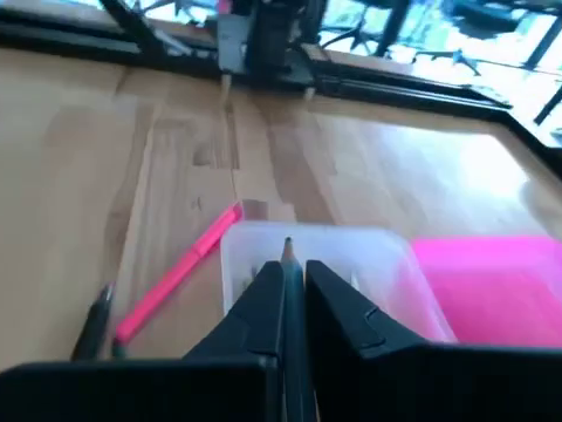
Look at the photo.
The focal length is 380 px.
quick check: the point at <7, 22> or the thin dark pencil near <287, 267> closer to cam?
Answer:
thin dark pencil near <287, 267>
Which is more close to camera, the point at <434, 25> or the point at <123, 140>?
Answer:
point at <123, 140>
How much more depth does the point at <433, 167> have than the point at <100, 100> in cm?
Answer:
6.0
is the camera less than 20cm away from the point at <27, 42>
Answer:
No.
Find the depth of the point at <160, 84>. In cm, please.
Answer:
42.7
What's the as-the-crow-flies distance from the point at <434, 25> to the thin dark pencil near <287, 267> in cm?
Answer:
352.9
The point at <160, 84> to the point at <433, 167>, how far in cm?
Answer:
32.0
